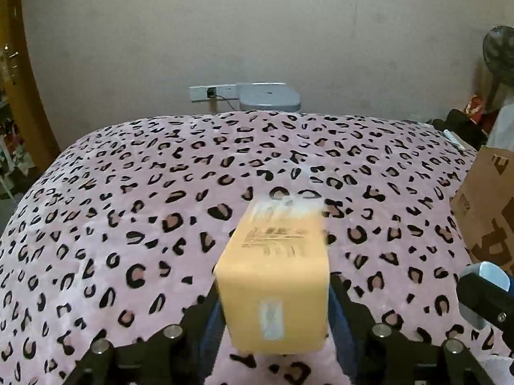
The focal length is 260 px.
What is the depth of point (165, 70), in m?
1.079
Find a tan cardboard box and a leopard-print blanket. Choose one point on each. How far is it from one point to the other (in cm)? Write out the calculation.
Tan cardboard box: at (274, 290), depth ≈ 9.3 cm
Leopard-print blanket: at (140, 208), depth ≈ 39.6 cm
Gap across the image ≈ 24.2 cm
Depth gap = 39.6 − 9.3 = 30.3 cm
Distance = √(gap across the image² + depth gap²) = √(24.2² + 30.3²) = 38.8 cm
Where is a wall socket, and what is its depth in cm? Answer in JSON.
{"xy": [204, 93], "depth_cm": 118.9}
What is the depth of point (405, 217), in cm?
41.8
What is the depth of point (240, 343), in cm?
10.4
